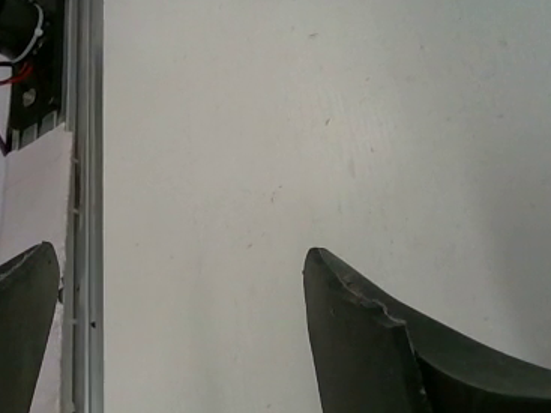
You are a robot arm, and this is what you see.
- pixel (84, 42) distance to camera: 56 cm.
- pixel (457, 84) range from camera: 33 cm.
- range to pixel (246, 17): 43 cm.
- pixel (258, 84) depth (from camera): 41 cm.
